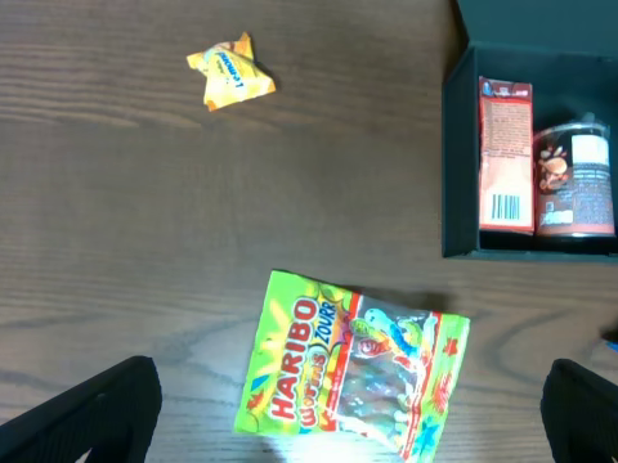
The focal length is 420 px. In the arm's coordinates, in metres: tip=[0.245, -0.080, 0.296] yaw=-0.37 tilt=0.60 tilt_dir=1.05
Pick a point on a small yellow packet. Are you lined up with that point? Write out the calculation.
Small yellow packet: at (237, 82)
Where the gripper would land if lowered straight down: (313, 312)
Error right in the picture ~ -0.075 m
Error up in the picture ~ 0.207 m
Picture right, in the arm's axes = (cos(yaw), sin(yaw)) = (cos(-0.37), sin(-0.37)) = (0.932, -0.362)
Picture up, in the arm's axes = (-sin(yaw), cos(yaw)) = (0.362, 0.932)
Move = error right * picture right + error up * picture up = -0.075 * (0.932, -0.362) + 0.207 * (0.362, 0.932) = (0.005, 0.220) m
Goal = tip + move = (0.245, -0.080) + (0.005, 0.220) = (0.250, 0.140) m
Distance to move = sqrt(0.005**2 + 0.220**2) = 0.220 m
Lined up (within 0.02 m)? 0.220 >= 0.02, so no
